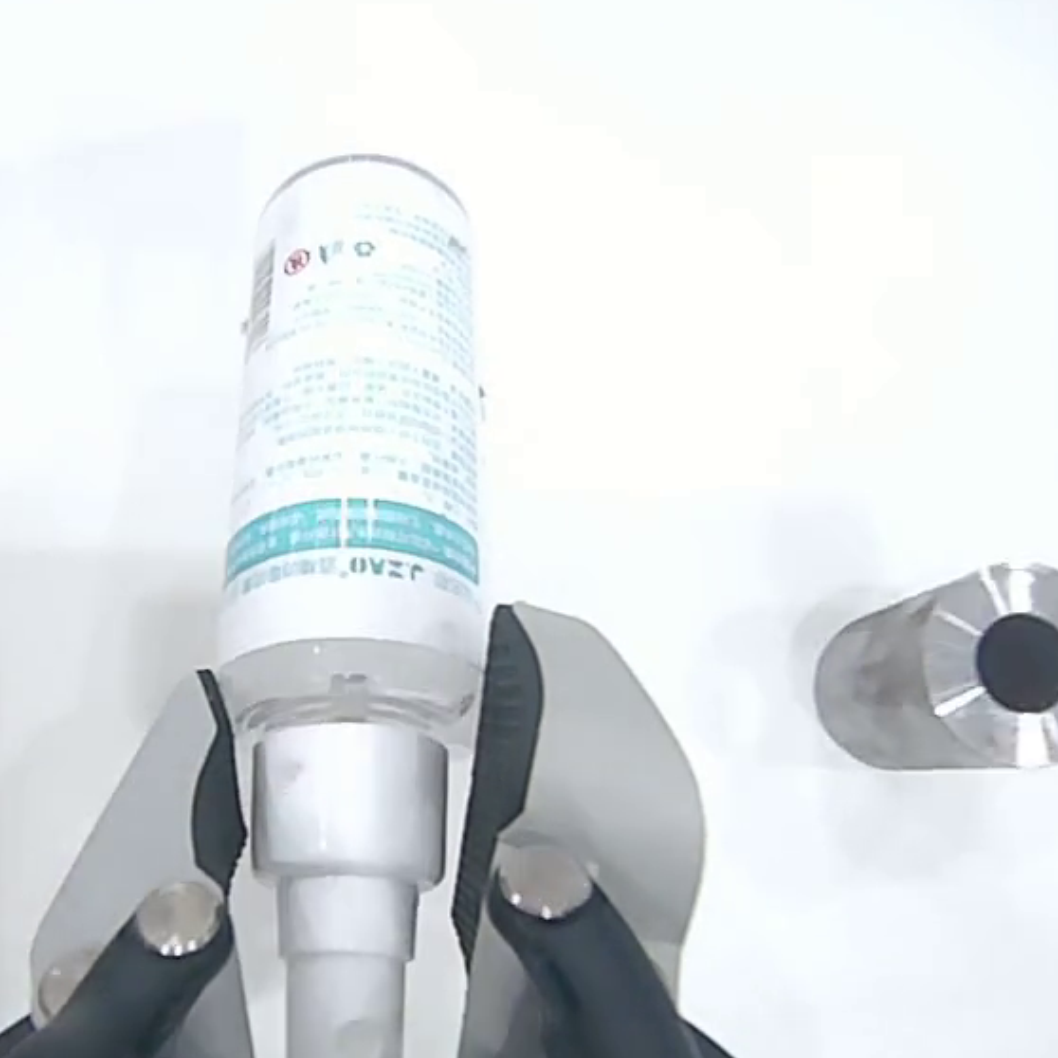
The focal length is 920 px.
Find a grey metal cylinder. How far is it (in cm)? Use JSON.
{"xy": [1002, 664], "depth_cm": 17.0}
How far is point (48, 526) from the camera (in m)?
0.24
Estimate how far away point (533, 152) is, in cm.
23.7
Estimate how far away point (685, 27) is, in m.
0.24
